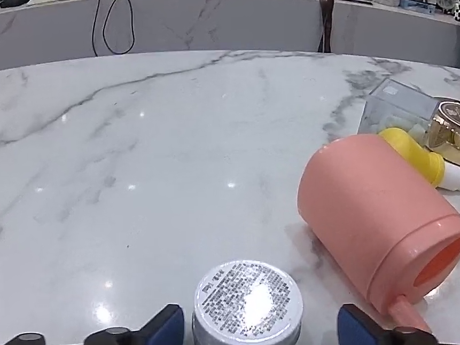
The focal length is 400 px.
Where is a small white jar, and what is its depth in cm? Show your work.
Pixel: (247, 306)
Opposite edges: (192, 320), (300, 329)
Size in pixels = sqrt((300 - 192)^2 + (329 - 320)^2) = 108 px
Physical size: about 3.7 cm
Depth = focal length * physical size / size in pixels = 400 * 3.7 / 108 = 13.7 cm
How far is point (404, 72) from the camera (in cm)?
42.8
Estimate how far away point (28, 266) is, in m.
0.179
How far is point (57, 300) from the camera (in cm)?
16.7
